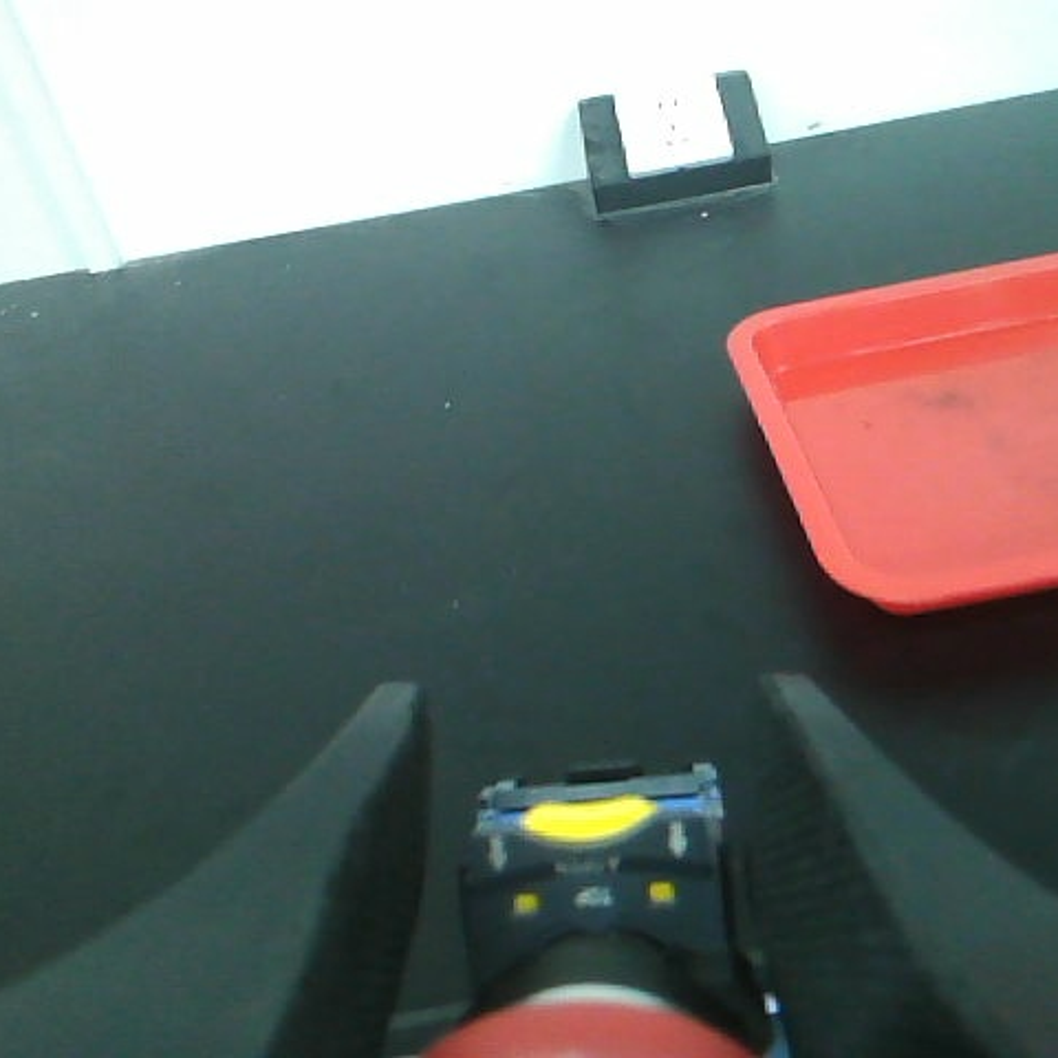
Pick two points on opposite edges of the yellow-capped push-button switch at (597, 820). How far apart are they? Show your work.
Real span ~ 1.3 cm
Endpoints: (523, 827), (650, 816)
Apparent span = sqrt((650 - 523)**2 + (827 - 816)**2) = 127 px
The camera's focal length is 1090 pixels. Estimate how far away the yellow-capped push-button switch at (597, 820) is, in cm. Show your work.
Depth = focal length * real span / apparent span = 1090 * 1.3 / 127 = 11.2 cm
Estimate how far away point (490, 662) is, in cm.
48.2
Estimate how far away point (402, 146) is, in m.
0.93
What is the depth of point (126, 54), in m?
0.87
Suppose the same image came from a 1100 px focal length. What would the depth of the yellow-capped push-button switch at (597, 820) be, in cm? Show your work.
Depth = focal length * real span / apparent span = 1100 * 1.3 / 127 = 11.3 cm
